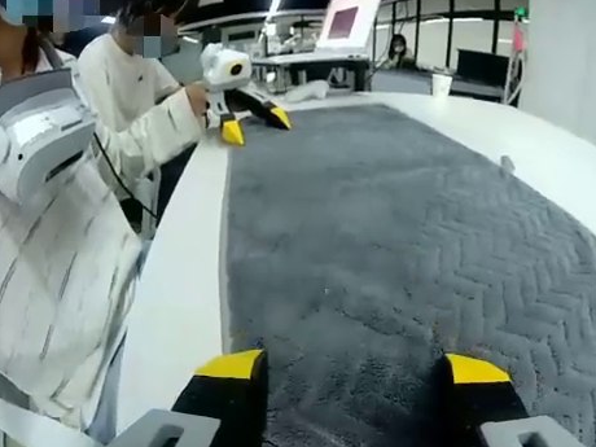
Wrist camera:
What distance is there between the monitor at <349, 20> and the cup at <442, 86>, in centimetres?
38.7cm.
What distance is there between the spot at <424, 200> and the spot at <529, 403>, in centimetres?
18.9cm.
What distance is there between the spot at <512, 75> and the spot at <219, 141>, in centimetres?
286.0cm.
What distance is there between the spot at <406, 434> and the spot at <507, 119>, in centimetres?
85.6cm.
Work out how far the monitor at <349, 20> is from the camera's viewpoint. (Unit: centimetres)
67.5cm.
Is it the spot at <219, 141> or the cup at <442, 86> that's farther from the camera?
The cup at <442, 86>.
